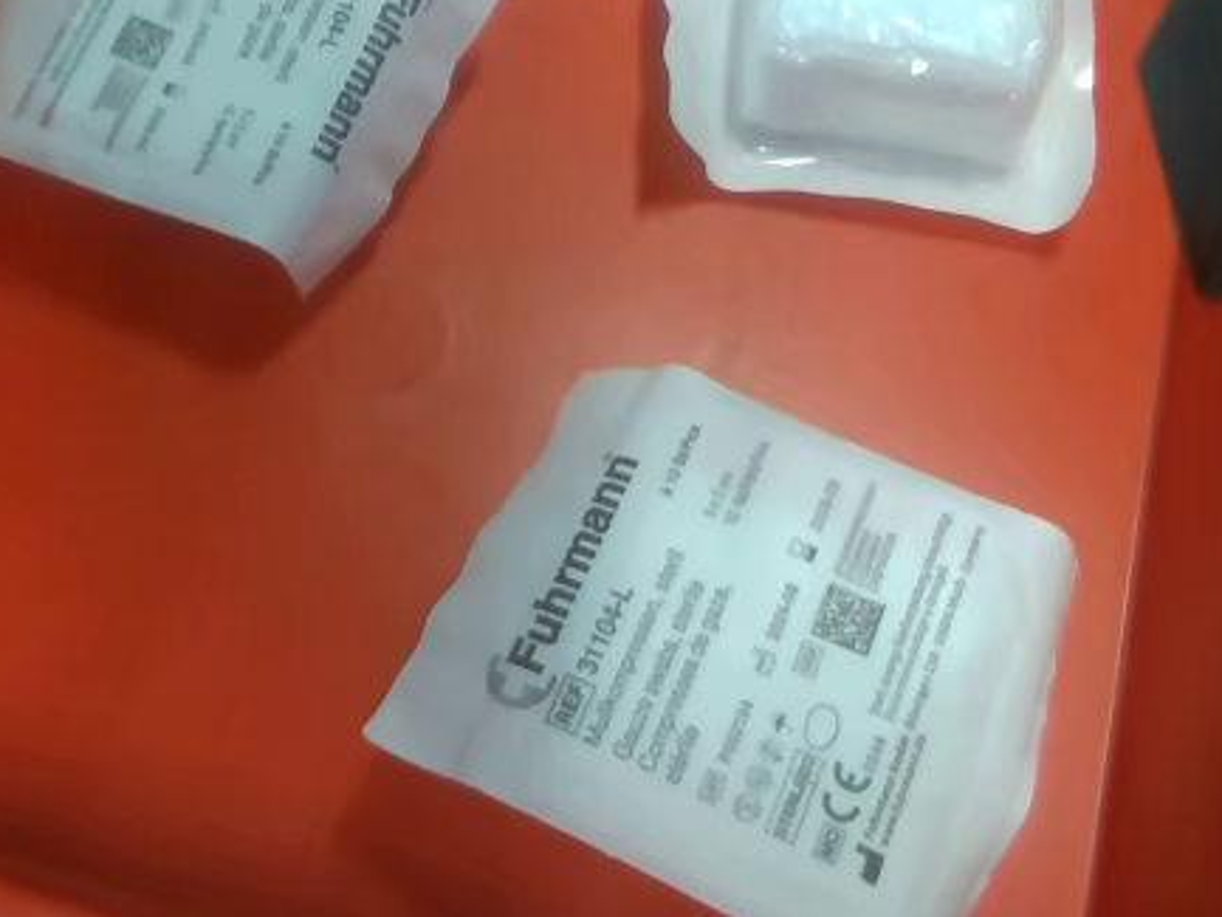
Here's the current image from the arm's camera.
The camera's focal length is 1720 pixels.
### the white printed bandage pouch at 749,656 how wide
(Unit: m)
Approx. 0.083 m

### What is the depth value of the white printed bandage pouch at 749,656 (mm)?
Approx. 241 mm

